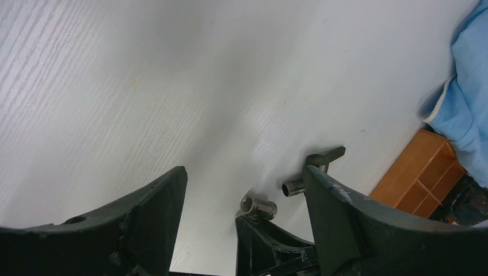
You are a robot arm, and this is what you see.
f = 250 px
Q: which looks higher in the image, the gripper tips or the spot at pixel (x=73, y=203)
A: The gripper tips are higher in the image.
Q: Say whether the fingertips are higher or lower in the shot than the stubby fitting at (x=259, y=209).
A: In the shot, the fingertips appear higher than the stubby fitting at (x=259, y=209).
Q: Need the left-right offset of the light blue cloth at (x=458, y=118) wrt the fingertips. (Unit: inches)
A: That's 13.7 in to the right.
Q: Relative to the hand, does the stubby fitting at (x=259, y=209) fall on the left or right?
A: Right, that's it.
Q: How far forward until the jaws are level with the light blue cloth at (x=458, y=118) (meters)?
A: Something like 0.200 m.
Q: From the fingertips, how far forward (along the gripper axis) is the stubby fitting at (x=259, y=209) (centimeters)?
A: It's 5.3 cm.
